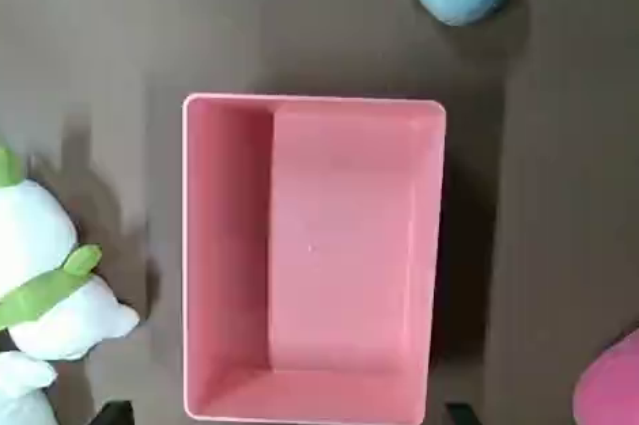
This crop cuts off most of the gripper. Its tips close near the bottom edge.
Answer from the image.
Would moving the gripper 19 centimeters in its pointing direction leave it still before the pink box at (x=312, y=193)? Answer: yes
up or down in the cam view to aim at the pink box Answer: up
